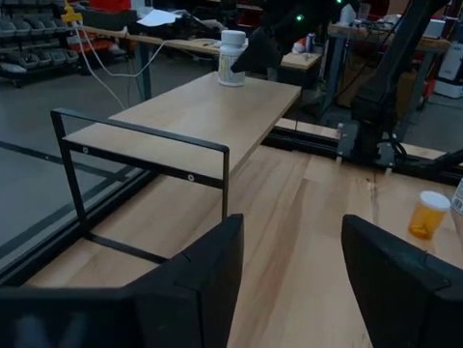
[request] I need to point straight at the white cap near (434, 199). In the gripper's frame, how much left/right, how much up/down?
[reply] Right: 24.0 cm, down: 14.0 cm
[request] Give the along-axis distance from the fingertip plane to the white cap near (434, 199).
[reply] About 33.9 cm
